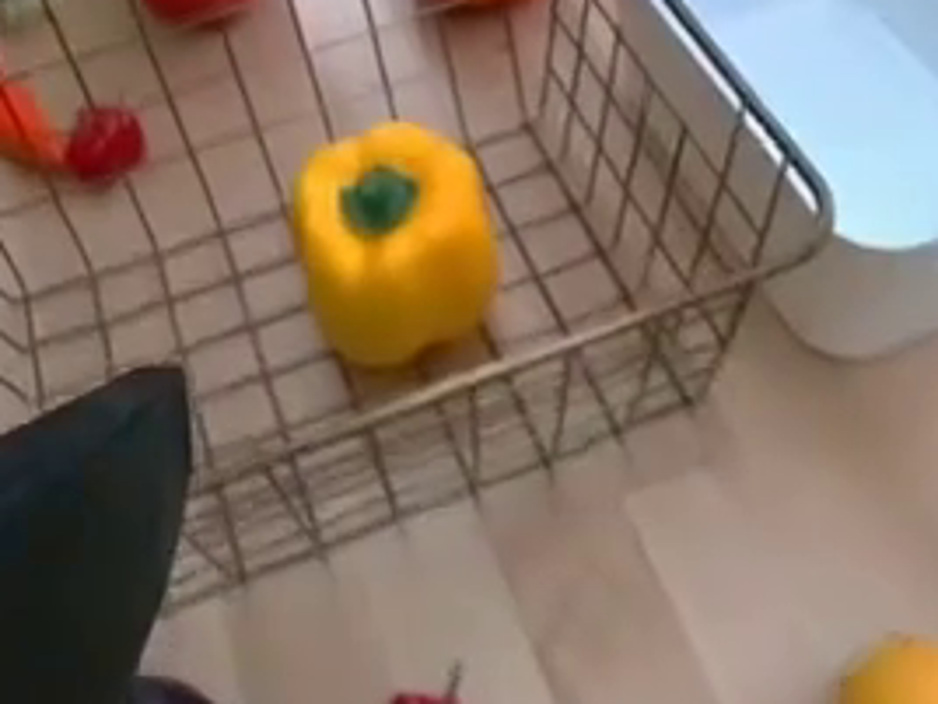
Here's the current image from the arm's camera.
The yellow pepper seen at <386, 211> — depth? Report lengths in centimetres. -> Maybe 38.8 centimetres.
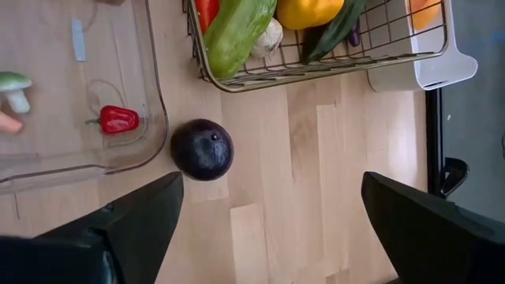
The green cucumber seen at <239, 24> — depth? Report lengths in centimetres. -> Maybe 24.2 centimetres.
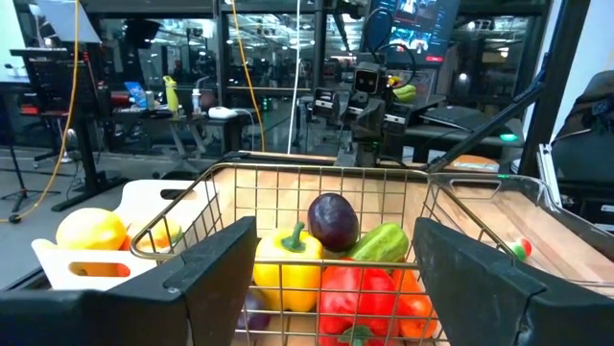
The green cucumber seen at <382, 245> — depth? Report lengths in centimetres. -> Maybe 35.8 centimetres.
